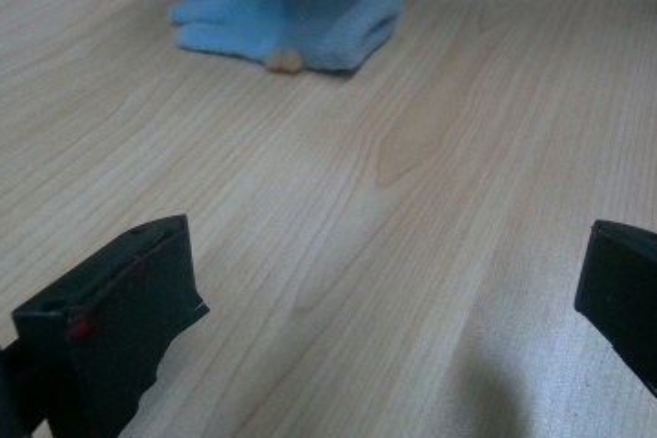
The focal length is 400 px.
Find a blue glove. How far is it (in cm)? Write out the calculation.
Location: (291, 33)
Opposite edges: (176, 36), (387, 36)
Apparent size = 387 - 176 = 211 px
Real size ≈ 11.3 cm
Distance = focal length × real size / apparent size = 400 × 11.3 / 211 = 21.4 cm
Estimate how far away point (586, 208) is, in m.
0.15
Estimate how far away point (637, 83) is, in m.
0.19
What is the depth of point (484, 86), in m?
0.19
